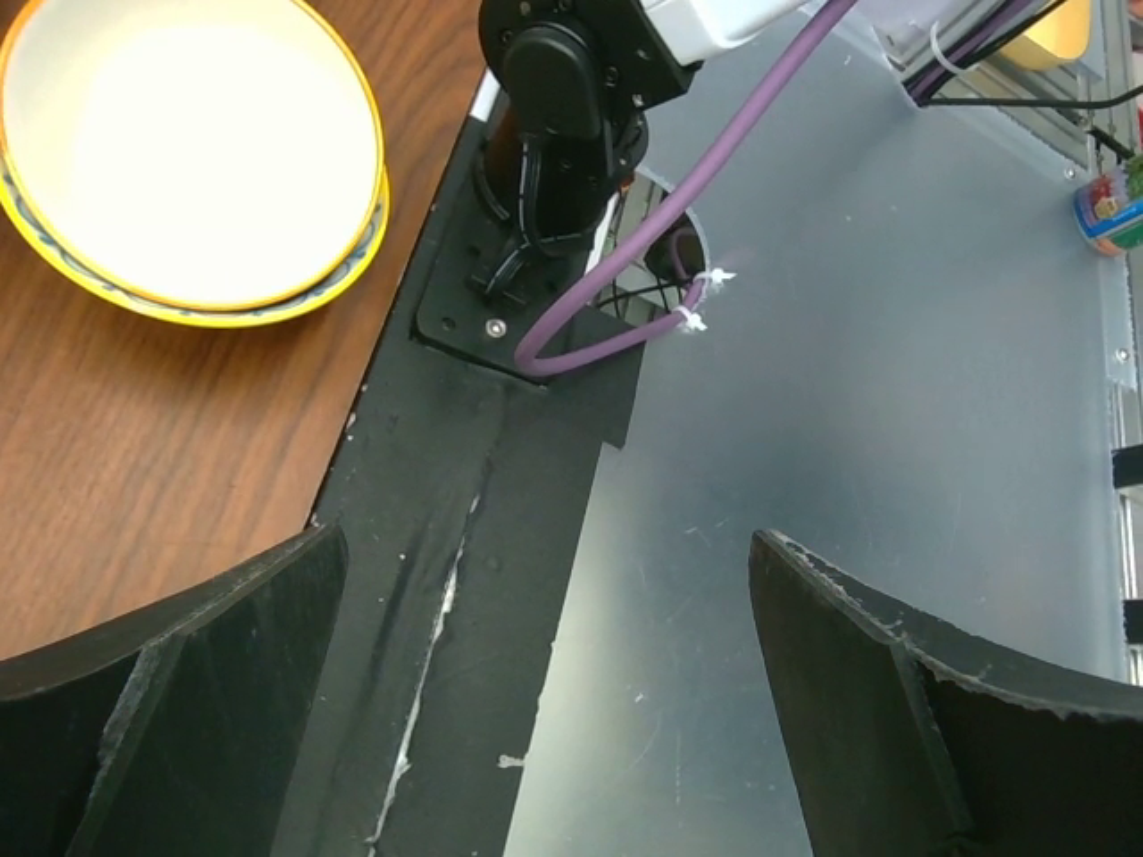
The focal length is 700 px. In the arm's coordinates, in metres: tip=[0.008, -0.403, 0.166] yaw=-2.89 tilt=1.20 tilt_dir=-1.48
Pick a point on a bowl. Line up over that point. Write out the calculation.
Bowl: pixel (191, 147)
Where the gripper would land: (413, 606)
Error right in the picture ≈ -0.097 m
Error up in the picture ≈ 0.142 m
Picture right, in the arm's axes = (cos(yaw), sin(yaw)) = (cos(-2.89), sin(-2.89)) = (-0.969, -0.249)
Picture up, in the arm's axes = (-sin(yaw), cos(yaw)) = (0.249, -0.969)
Move = error right × picture right + error up × picture up = -0.097 × (-0.969, -0.249) + 0.142 × (0.249, -0.969) = (0.129, -0.113) m
New position = tip + move = (0.008, -0.403) + (0.129, -0.113) = (0.137, -0.516) m
Distance to move = √(0.129² + (-0.113)²) = 0.171 m
Lined up to begin with (within 0.02 m)? 0.171 ≥ 0.02, so no
